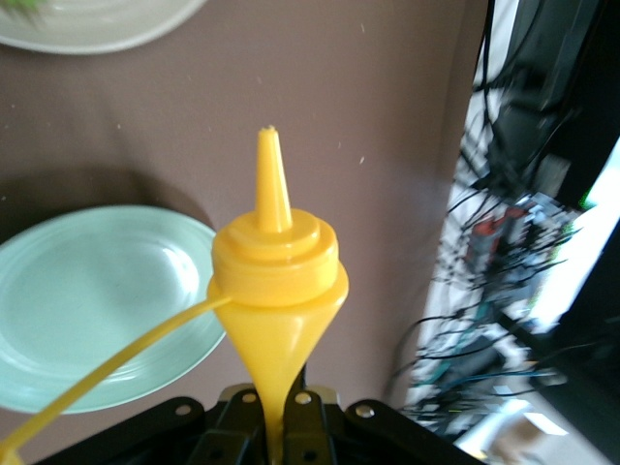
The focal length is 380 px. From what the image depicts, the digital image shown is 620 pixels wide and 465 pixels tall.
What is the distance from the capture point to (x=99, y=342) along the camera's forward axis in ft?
1.02

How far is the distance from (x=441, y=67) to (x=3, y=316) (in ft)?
1.39

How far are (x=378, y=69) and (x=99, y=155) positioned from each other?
0.24m

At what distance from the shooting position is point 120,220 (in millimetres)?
256

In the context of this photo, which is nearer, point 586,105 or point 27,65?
point 27,65

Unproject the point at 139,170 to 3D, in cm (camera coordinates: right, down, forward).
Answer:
(-12.3, -4.5, 26.3)

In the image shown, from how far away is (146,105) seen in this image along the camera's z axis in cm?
24.6

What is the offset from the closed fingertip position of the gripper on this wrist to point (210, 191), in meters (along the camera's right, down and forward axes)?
(-0.072, -0.094, 0.139)

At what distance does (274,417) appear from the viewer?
11.1 centimetres

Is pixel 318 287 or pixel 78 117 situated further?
pixel 78 117

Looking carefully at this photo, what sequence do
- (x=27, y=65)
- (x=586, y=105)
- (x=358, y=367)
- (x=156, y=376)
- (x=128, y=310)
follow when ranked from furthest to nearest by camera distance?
1. (x=358, y=367)
2. (x=586, y=105)
3. (x=156, y=376)
4. (x=128, y=310)
5. (x=27, y=65)

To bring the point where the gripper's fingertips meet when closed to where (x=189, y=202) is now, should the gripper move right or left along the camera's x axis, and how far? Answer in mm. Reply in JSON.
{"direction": "left", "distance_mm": 87}

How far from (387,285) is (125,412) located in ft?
1.14

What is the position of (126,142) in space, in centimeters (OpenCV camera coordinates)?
(-12.5, -6.1, 25.0)

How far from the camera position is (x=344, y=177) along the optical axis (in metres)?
0.38

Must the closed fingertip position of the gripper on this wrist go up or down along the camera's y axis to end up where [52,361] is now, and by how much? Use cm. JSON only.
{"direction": "down", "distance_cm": 4.2}

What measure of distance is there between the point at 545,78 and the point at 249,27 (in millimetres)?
346

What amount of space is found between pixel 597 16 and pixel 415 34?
0.660 feet

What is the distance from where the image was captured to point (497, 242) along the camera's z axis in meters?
0.61

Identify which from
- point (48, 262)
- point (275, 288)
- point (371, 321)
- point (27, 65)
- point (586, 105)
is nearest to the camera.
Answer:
point (275, 288)

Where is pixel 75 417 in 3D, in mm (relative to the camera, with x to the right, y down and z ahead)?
(-222, 171, 346)

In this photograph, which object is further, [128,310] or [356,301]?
[356,301]

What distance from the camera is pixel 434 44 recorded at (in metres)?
0.35

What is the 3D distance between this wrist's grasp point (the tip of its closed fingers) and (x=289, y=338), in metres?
0.07

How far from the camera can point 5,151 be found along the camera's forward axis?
21.7 cm

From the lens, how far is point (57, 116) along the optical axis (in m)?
0.22

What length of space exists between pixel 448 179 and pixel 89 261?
1.320 ft
